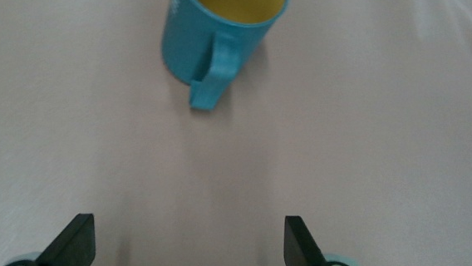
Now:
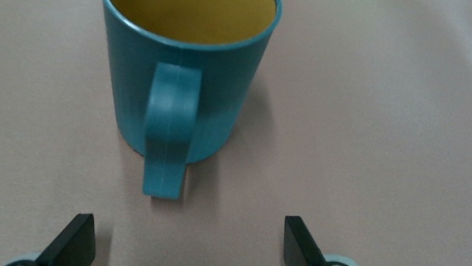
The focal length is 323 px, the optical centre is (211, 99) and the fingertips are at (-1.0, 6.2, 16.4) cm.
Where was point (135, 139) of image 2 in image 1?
[181, 70]
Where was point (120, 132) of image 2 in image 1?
[164, 61]
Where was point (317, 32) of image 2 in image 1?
out of view
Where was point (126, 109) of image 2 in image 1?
[181, 55]
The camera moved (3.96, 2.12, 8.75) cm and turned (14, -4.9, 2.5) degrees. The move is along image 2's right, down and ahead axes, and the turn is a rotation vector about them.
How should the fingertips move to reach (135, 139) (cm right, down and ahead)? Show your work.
In image 1: (181, 70)
Lens distortion: small
With the camera's turn undone = (181, 70) rotated by (-14, 4.9, -2.5) degrees = (209, 150)
Disparity in x = 209 - 135 = 74 px
Pixels from centre = 209 - 211 = -2 px
Depth = (focal length * move right - pixels from centre * move ahead) / disparity = (323 * 3.96 - (-2) * 8.75) / 74 = (1279.08 - (-17.5)) / 74 = 1296.58 / 74 = 17.5 cm
Right of the camera = (x - centre x) * depth / focal length = (135 - 211) * 17.5 / 323 = -4.1 cm
Down from the camera = (y - centre y) * depth / focal length = (139 - 99) * 17.5 / 323 = 2.2 cm
Offset = (right, down, depth) - fingertips = (-4.1, 2.2, 17.5) - (-1.0, 6.2, 16.4) = (-3.1, -4.0, 1.1) cm
Between the fingers? no
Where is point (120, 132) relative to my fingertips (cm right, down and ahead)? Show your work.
In image 1: (164, 61)
Lens distortion: small
With the camera's turn undone = (164, 61) rotated by (-14, 4.9, -2.5) degrees = (192, 142)
Disparity in x = 192 - 120 = 72 px
Pixels from centre = 192 - 211 = -19 px
Depth = (focal length * move right - pixels from centre * move ahead) / disparity = (323 * 3.96 - (-19) * 8.75) / 72 = (1279.08 - (-166.25)) / 72 = 1445.33 / 72 = 20.1 cm
Right of the camera = (x - centre x) * depth / focal length = (120 - 211) * 20.1 / 323 = -5.7 cm
Down from the camera = (y - centre y) * depth / focal length = (132 - 99) * 20.1 / 323 = 2.1 cm
Offset = (right, down, depth) - fingertips = (-5.7, 2.1, 20.1) - (-1.0, 6.2, 16.4) = (-4.7, -4.1, 3.7) cm
Between the fingers? no
